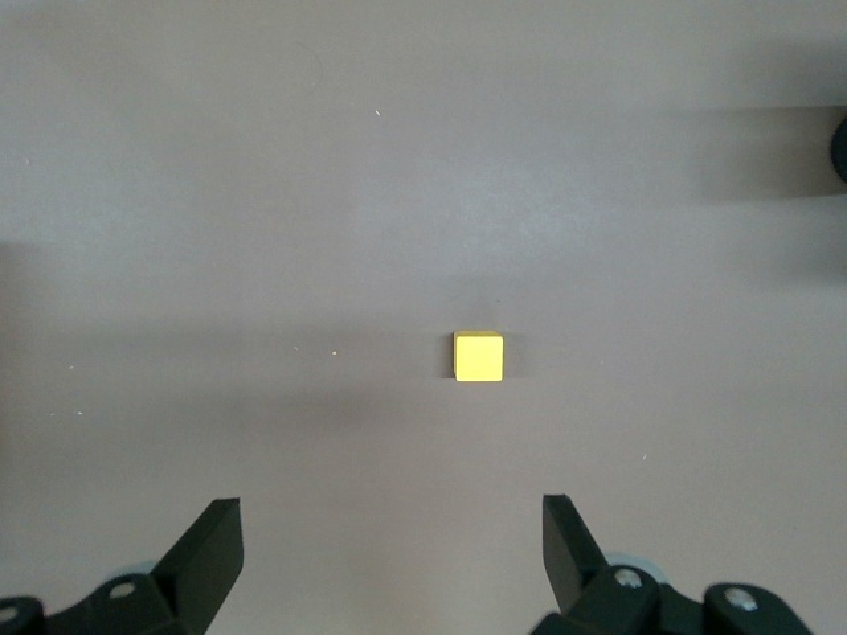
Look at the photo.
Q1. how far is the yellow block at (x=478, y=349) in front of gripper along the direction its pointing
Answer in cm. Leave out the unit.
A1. 39

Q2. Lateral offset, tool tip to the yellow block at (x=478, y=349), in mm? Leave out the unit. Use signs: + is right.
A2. 70

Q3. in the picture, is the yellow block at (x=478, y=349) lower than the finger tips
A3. no

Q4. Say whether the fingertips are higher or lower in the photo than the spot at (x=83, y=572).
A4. higher

